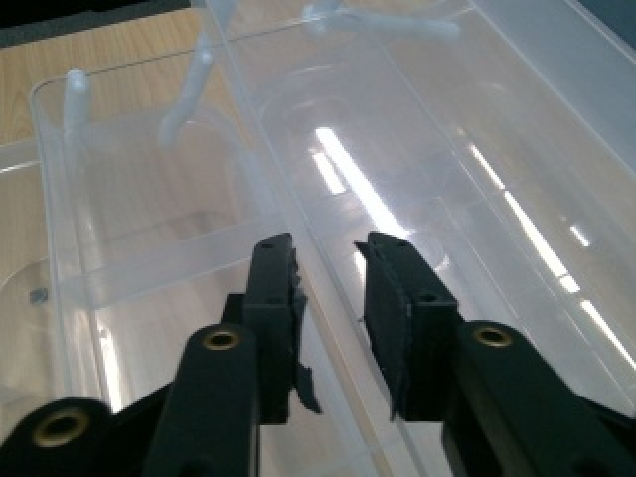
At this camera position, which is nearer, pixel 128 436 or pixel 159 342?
pixel 128 436

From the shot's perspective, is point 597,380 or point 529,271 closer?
point 597,380

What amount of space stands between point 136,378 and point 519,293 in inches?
10.49

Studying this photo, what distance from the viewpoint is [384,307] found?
89 mm

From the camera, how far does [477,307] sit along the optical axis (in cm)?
30.6

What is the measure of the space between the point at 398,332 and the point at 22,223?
1.096ft

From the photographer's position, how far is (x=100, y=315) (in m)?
0.28

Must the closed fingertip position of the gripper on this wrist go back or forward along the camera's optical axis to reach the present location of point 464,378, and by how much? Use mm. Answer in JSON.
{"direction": "back", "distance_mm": 45}

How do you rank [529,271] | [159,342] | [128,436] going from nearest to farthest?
[128,436]
[159,342]
[529,271]

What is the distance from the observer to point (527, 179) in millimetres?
362

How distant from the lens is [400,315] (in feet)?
0.26

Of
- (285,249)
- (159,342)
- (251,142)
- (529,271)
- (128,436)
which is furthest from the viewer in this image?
(251,142)

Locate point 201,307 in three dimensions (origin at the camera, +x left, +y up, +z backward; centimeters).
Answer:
(8.0, -4.7, -29.2)

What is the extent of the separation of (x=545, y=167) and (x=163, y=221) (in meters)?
0.31

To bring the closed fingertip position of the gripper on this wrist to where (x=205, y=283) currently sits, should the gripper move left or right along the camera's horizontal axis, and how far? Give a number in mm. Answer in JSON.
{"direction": "left", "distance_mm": 82}

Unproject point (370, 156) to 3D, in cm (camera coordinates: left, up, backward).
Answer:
(-4.3, 6.8, -36.1)

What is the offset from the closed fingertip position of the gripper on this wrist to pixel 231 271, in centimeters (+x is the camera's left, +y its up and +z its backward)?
(6.4, -1.7, -19.4)

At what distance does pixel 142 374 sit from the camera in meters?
0.27

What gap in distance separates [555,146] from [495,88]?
76mm

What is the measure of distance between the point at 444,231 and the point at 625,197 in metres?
0.16

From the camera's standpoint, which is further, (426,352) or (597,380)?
(597,380)

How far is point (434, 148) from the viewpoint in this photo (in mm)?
369

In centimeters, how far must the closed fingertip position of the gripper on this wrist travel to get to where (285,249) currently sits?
1.6

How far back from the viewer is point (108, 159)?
13.63 inches

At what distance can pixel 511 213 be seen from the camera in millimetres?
345

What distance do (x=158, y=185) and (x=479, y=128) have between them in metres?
0.28

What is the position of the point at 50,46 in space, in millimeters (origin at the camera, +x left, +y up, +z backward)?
(263, 189, -408)
